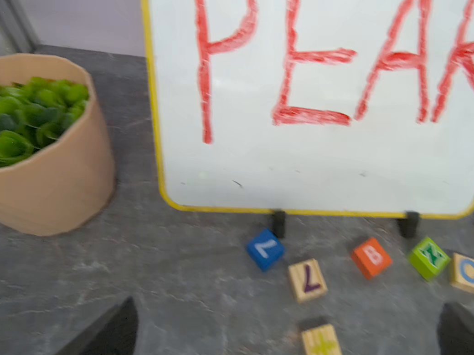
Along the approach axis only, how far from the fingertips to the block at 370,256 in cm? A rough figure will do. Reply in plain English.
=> Approx. 18 centimeters.
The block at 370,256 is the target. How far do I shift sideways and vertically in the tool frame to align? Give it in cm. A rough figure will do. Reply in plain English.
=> Go 10 centimeters to the right and 15 centimeters down.
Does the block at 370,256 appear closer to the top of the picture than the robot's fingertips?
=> Yes.
